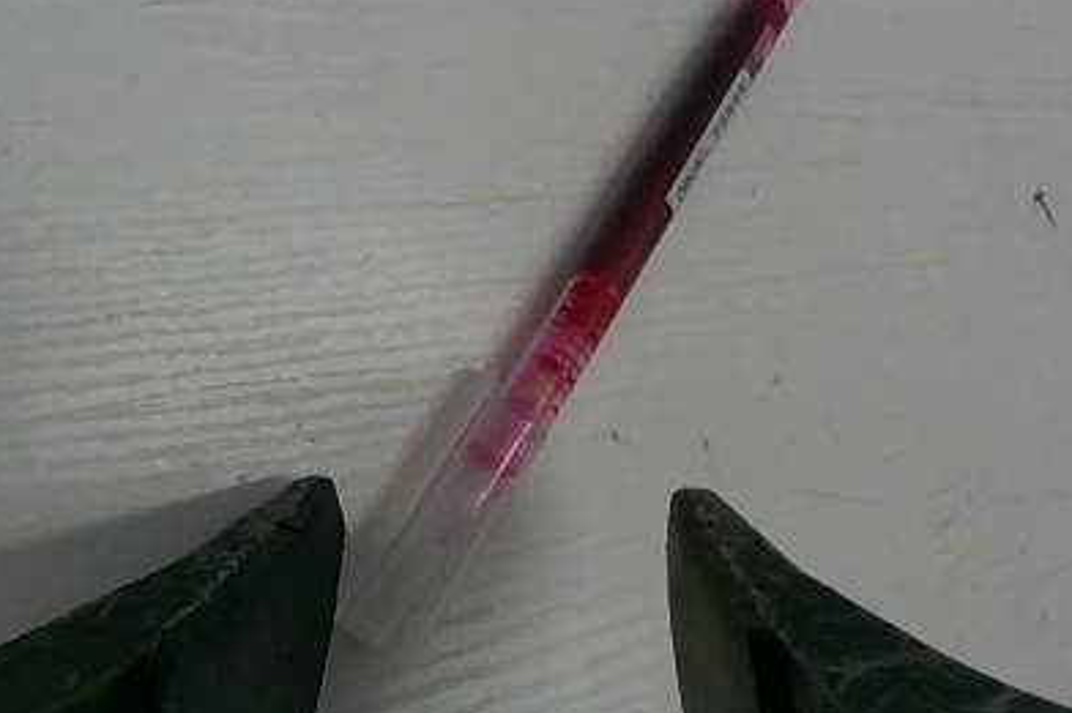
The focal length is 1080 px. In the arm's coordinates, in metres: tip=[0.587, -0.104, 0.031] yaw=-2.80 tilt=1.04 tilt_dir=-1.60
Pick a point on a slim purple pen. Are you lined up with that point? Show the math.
Slim purple pen: at (395, 610)
Going straight down, the gripper lands at: (445, 505)
Offset right in the picture ≈ -0.009 m
Offset up in the picture ≈ -0.015 m
Picture right, in the arm's axes = (cos(yaw), sin(yaw)) = (cos(-2.80), sin(-2.80)) = (-0.942, -0.335)
Picture up, in the arm's axes = (-sin(yaw), cos(yaw)) = (0.335, -0.942)
Move = offset right · picture right + offset up · picture up = -0.009 · (-0.942, -0.335) + (-0.015) · (0.335, -0.942) = (0.003, 0.017) m
Target = tip + move = (0.587, -0.104) + (0.003, 0.017) = (0.590, -0.087) m
Distance to move = √(0.003² + 0.017²) = 0.017 m
Lined up (within 0.02 m)? 0.017 < 0.02, so yes
